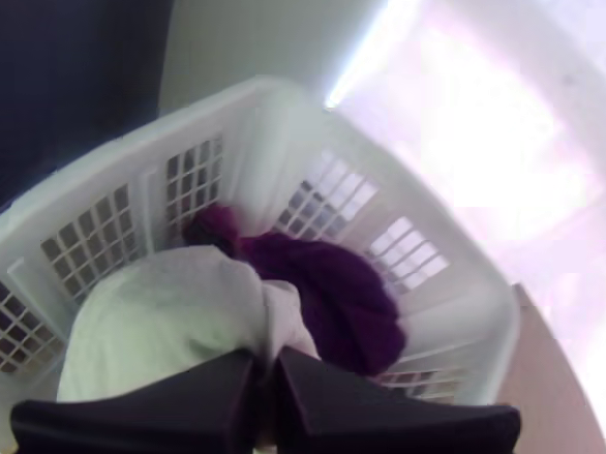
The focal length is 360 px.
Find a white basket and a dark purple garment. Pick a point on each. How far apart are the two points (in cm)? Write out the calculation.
White basket: at (252, 150), depth ~ 43.0 cm
Dark purple garment: at (349, 305), depth ~ 41.7 cm
Gap in the image plane ~ 22.3 cm
Depth gap = 43.0 - 41.7 = 1.3 cm
Distance = sqrt(gap in the image plane**2 + depth gap**2) = sqrt(22.3**2 + 1.3**2) = 22.3 cm
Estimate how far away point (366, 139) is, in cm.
37.1
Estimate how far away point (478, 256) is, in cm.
34.9
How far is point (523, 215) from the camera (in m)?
0.493
